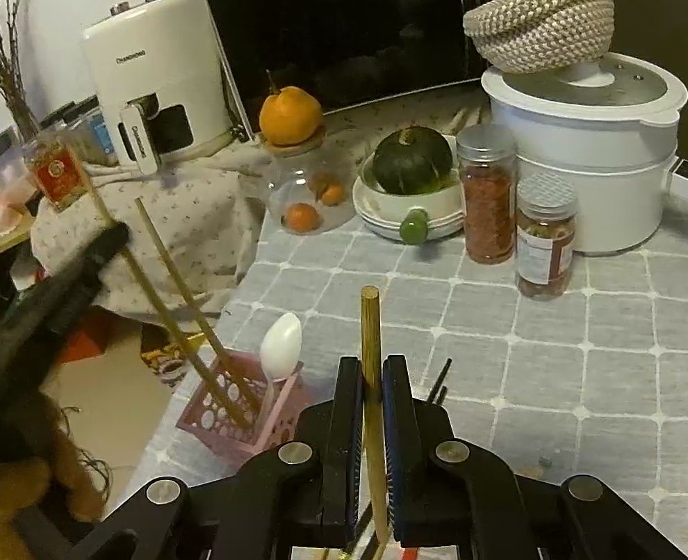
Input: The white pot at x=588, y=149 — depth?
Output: 33.3 centimetres.
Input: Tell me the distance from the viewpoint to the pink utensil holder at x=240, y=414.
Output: 31.8 centimetres.
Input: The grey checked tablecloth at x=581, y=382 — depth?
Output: 32.6 centimetres.
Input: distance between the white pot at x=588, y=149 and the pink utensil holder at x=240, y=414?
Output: 37.7 centimetres.
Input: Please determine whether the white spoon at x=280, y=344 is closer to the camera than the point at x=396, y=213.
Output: Yep.
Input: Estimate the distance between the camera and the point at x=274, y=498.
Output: 6.8 centimetres.
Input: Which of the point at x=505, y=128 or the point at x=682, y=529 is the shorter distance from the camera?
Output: The point at x=682, y=529.
